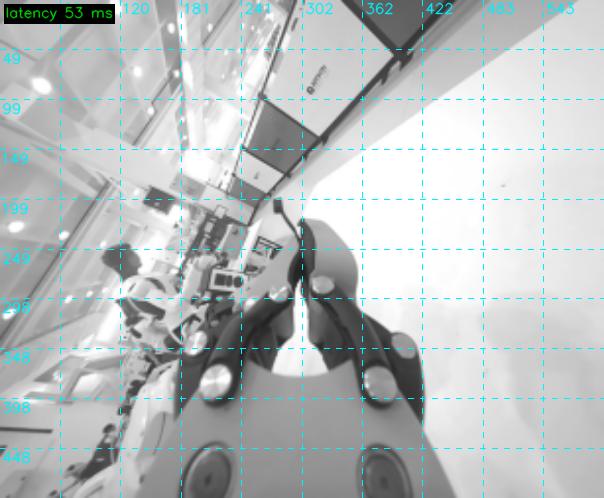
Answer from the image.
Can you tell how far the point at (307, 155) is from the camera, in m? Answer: approx. 3.31 meters
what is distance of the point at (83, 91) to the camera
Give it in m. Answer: approx. 3.07 meters
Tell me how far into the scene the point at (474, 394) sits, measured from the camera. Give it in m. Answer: approx. 0.17 meters
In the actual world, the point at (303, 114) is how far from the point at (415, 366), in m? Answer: approx. 3.00 meters
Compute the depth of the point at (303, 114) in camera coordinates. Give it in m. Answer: approx. 2.63 meters
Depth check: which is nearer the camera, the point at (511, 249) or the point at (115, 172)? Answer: the point at (511, 249)
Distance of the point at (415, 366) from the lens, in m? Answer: approx. 0.06 meters
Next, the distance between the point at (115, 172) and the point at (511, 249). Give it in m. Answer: approx. 4.84 meters
